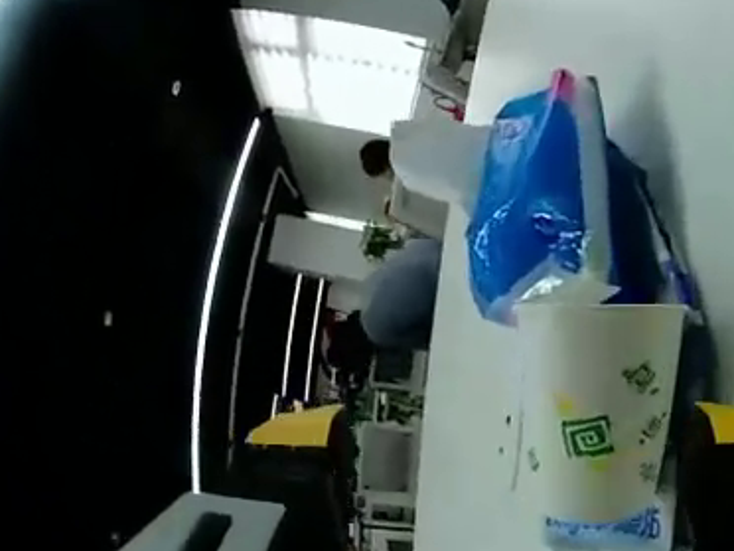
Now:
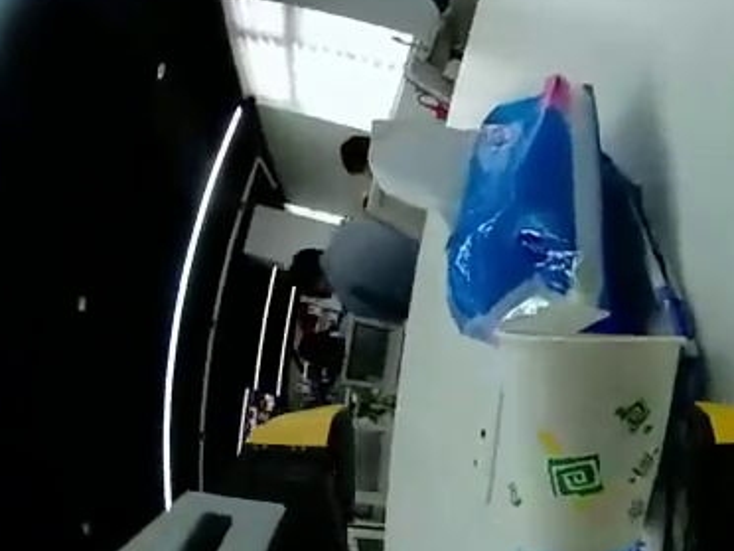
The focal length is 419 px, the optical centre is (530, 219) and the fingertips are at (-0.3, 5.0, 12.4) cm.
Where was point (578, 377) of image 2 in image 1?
[587, 341]
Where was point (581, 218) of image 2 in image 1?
[588, 200]
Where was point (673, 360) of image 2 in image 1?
[678, 325]
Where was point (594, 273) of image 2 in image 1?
[603, 251]
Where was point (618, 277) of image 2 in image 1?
[626, 253]
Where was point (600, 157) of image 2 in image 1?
[606, 143]
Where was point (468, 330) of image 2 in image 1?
[489, 315]
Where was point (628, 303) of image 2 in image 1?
[635, 277]
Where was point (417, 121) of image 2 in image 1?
[433, 121]
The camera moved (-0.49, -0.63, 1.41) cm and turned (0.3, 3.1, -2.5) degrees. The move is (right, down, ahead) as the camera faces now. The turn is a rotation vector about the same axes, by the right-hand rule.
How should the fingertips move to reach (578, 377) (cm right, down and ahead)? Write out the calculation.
Match in image 1: (587, 341)
Lens distortion: too large to triangulate
Depth by eye ≈ 12.4 cm
Right of the camera ≈ 1.5 cm
Down from the camera ≈ 4.9 cm
From the fingertips = (right, down, depth) - fingertips = (1.5, 4.9, 12.4) - (-0.3, 5.0, 12.4) = (1.8, -0.1, 0.0) cm
Would closing now pinch that exact spot? yes
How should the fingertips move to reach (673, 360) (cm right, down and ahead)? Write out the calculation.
Match in image 1: (678, 325)
Lens distortion: too large to triangulate
Depth by eye ≈ 13.2 cm
Right of the camera ≈ 4.9 cm
Down from the camera ≈ 4.8 cm
From the fingertips = (right, down, depth) - fingertips = (4.9, 4.8, 13.2) - (-0.3, 5.0, 12.4) = (5.2, -0.2, 0.8) cm
Would closing now pinch that exact spot? no
